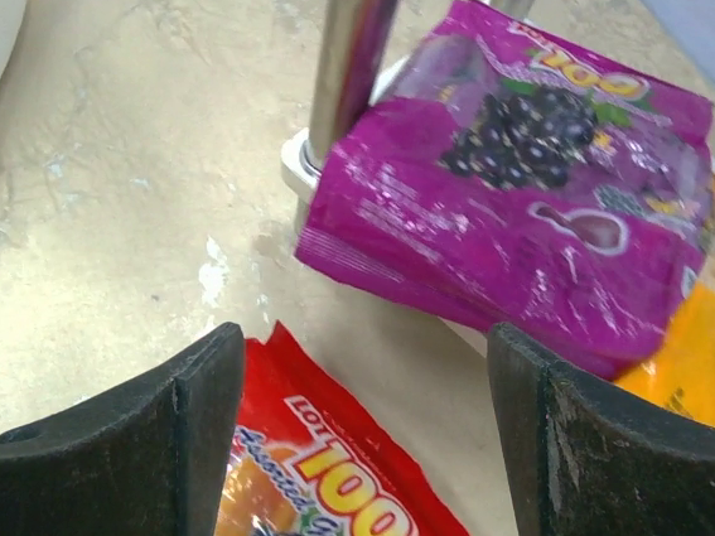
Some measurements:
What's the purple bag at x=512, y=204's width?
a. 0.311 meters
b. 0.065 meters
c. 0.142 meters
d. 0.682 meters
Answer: c
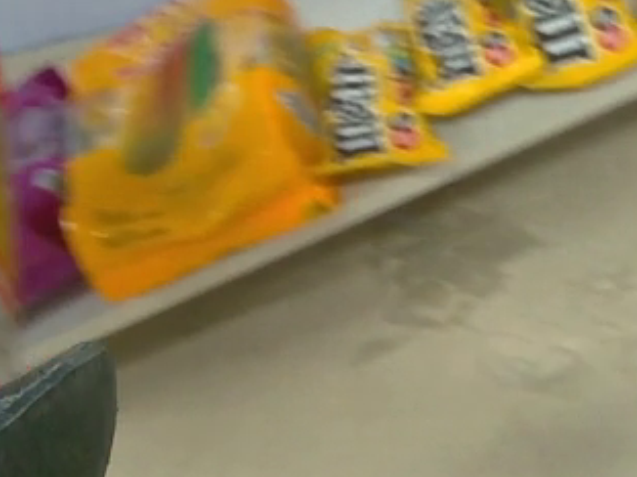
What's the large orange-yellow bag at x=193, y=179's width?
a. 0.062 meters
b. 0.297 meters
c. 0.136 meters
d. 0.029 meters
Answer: c
